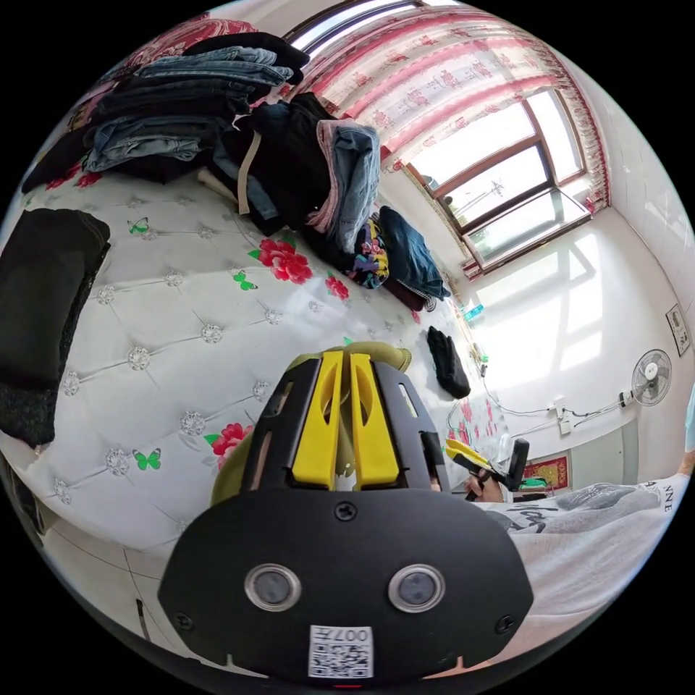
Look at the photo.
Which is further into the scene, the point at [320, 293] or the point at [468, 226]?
point at [468, 226]

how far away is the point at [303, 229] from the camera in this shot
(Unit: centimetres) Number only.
49.6

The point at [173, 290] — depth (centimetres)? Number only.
24.0

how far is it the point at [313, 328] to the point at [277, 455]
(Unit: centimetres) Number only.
37.9

